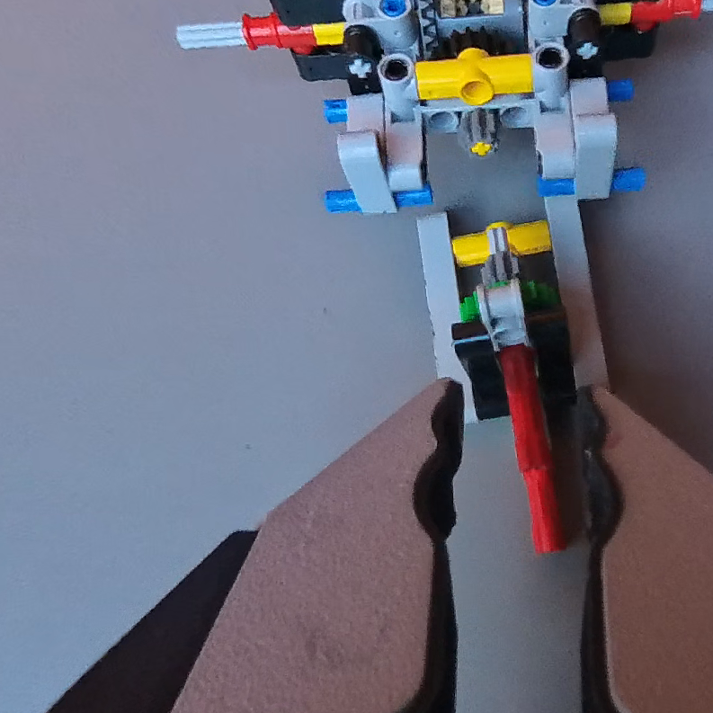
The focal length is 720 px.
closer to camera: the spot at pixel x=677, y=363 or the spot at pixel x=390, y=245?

spot at pixel x=677, y=363

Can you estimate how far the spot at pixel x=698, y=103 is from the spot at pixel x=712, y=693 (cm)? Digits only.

17.8

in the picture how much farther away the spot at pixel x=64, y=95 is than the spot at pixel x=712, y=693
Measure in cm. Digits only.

17.1

